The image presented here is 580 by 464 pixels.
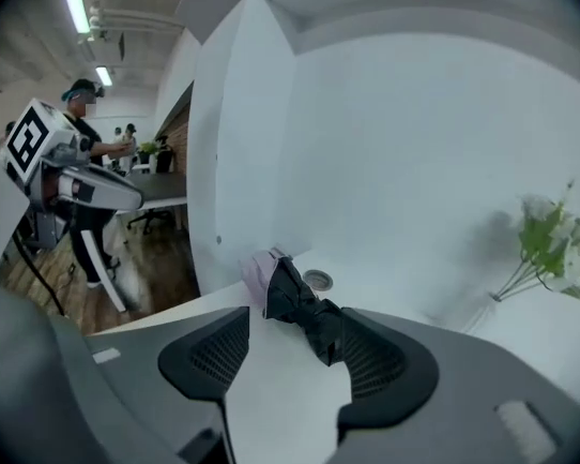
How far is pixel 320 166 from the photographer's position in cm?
37.6

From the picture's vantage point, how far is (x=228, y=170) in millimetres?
385

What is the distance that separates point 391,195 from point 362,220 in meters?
0.079

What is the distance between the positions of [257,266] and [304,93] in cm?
45.1

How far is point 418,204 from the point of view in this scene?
244mm

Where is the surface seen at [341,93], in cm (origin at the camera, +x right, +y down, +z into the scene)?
(11.7, -31.6, 29.2)

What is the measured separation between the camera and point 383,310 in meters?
0.279

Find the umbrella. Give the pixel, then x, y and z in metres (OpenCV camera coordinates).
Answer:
(299,299), at (0.013, 0.097, 0.221)

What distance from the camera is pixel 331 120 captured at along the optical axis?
1.074ft

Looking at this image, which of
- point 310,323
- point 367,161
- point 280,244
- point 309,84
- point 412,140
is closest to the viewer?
point 310,323

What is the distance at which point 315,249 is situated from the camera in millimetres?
435

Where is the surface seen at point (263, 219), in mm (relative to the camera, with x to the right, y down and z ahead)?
(-88, -43, 539)

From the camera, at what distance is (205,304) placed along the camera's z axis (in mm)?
239

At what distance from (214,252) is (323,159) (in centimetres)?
41.5

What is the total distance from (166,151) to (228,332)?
2.185 meters

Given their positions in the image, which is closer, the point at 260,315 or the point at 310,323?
the point at 310,323

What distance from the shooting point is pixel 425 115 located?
19.7cm

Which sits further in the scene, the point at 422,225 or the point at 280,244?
the point at 280,244
